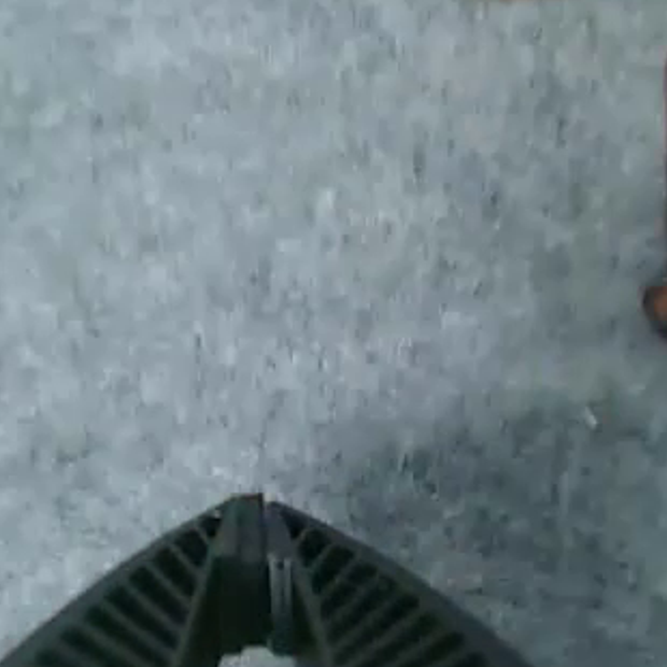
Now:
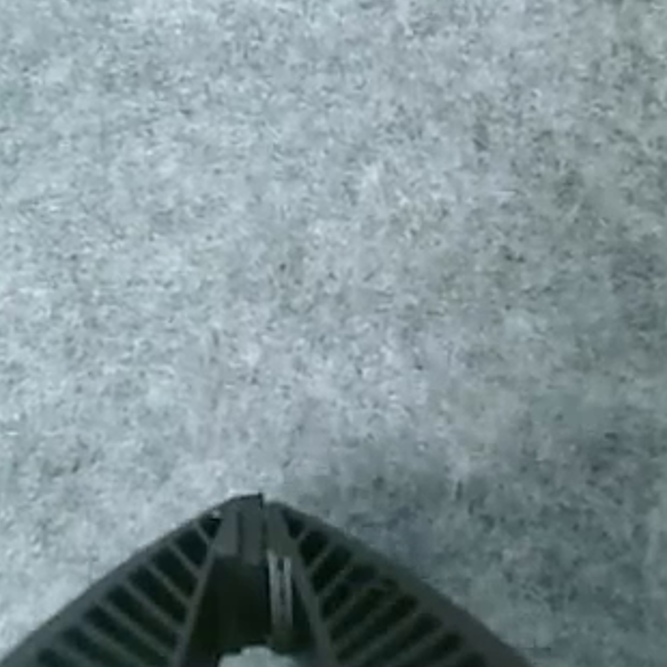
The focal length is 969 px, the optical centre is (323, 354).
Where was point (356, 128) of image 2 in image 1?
[312, 157]
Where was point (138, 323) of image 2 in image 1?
[133, 331]
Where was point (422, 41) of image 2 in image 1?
[367, 79]
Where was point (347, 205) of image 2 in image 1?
[307, 225]
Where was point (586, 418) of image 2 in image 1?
[510, 399]
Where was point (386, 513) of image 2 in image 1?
[345, 484]
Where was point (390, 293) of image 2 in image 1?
[345, 299]
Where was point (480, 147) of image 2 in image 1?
[418, 171]
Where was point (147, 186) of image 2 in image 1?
[136, 212]
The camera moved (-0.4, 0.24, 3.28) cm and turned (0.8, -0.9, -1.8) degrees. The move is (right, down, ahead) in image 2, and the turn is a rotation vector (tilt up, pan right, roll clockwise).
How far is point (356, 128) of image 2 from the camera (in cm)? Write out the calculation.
In image 1: (312, 157)
Lens distortion: small
Without the rotation = (312, 157) rotated by (-0.8, 0.9, 1.8) degrees = (333, 171)
Shift in y = 171 - 128 = 43 px
Pixels from centre = 171 - 354 = -183 px
Depth = (focal length × move down - pixels from centre × move ahead) / shift = (969 × 0.24 - (-183) × 3.28) / 43 = (232.56 - (-600.24)) / 43 = 832.8 / 43 = 19.4 cm
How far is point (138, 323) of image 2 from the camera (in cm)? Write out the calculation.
In image 1: (133, 331)
Lens distortion: small
Without the rotation = (133, 331) rotated by (-0.8, 0.9, 1.8) degrees = (149, 339)
Shift in y = 339 - 323 = 16 px
Pixels from centre = 339 - 354 = -15 px
Depth = (focal length × move down - pixels from centre × move ahead) / shift = (969 × 0.24 - (-15) × 3.28) / 16 = (232.56 - (-49.2)) / 16 = 281.76 / 16 = 17.6 cm
